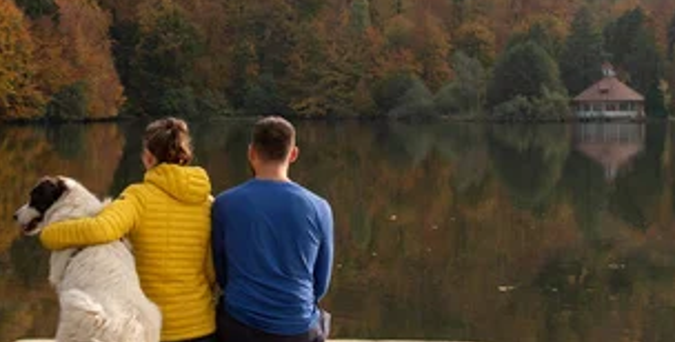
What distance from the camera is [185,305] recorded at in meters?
6.96

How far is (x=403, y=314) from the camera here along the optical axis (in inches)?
515

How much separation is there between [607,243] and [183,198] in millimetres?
13180

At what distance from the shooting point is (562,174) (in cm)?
3402

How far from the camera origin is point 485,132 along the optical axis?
220ft

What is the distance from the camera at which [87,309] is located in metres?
6.22

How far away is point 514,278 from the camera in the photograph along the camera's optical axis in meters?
15.5

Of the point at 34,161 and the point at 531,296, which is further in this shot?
the point at 34,161

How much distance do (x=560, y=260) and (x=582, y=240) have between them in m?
2.35

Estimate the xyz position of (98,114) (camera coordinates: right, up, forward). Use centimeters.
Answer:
(-1416, 337, 7965)

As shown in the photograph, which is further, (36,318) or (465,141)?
(465,141)

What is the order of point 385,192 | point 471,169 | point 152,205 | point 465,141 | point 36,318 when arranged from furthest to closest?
point 465,141 → point 471,169 → point 385,192 → point 36,318 → point 152,205

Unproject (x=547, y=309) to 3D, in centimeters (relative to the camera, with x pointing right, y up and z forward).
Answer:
(213, -141, 1337)

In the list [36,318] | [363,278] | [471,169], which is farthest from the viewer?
[471,169]

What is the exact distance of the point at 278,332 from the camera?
6988 millimetres

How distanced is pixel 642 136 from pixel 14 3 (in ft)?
122

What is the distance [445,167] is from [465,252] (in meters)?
18.0

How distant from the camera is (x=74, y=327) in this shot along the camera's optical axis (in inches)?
247

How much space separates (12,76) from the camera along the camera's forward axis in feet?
238

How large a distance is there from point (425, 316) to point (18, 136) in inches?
1748

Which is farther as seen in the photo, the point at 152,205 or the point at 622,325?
the point at 622,325

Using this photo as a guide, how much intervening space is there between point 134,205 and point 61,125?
2676 inches

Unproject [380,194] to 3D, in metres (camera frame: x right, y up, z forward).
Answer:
(0.86, -0.46, 26.18)
